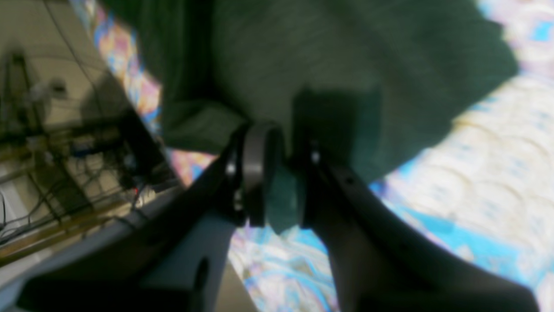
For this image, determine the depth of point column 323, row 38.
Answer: 138 millimeters
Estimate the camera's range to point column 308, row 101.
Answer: 146 millimeters
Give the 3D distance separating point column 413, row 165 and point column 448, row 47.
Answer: 68 millimeters
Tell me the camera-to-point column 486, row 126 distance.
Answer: 133 millimeters
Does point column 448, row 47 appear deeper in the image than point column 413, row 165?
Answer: no
